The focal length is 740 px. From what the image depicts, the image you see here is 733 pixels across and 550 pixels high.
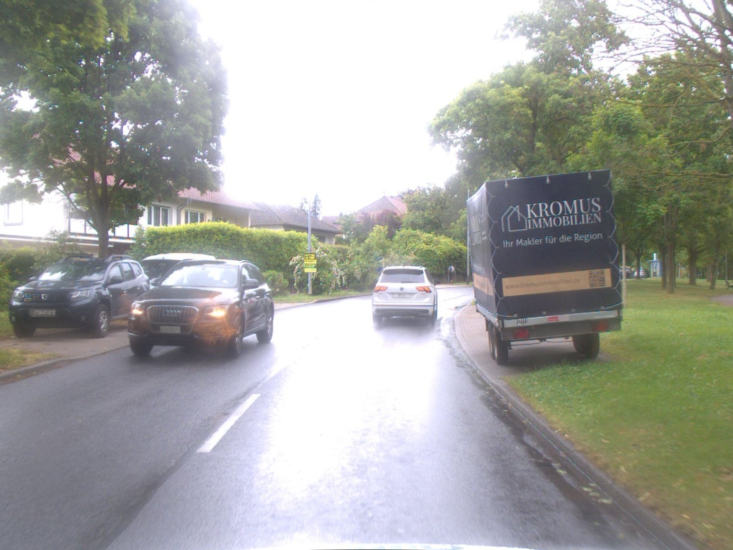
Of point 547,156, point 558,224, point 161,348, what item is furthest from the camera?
point 547,156

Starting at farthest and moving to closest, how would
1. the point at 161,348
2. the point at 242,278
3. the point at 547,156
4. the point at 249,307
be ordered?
the point at 547,156
the point at 242,278
the point at 249,307
the point at 161,348

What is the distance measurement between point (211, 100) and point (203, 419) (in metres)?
15.8

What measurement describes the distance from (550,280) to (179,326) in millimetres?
6230

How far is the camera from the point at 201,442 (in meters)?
6.49

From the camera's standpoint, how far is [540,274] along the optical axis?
10.9 metres

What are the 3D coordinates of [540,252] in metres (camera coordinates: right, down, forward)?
(2.57, -0.31, 10.90)

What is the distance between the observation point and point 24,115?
2160 cm

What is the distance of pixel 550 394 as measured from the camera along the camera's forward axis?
28.6 feet

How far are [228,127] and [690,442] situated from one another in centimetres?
1880

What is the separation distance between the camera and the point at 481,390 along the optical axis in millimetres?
10084

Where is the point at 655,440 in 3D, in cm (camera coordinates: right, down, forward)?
(249, 135, 638)

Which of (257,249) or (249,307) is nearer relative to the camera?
(249,307)

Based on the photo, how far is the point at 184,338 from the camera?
1274cm

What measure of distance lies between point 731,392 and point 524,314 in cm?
342

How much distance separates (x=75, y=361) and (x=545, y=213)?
7.63 meters

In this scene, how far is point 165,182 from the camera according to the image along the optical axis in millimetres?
20783

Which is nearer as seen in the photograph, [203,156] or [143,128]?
[143,128]

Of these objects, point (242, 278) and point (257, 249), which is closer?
point (242, 278)

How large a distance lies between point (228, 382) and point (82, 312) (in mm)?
5882

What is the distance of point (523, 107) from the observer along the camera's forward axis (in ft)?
110

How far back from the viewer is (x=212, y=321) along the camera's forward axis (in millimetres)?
12692

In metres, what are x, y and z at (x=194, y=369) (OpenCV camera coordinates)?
(-2.58, 1.35, 11.12)
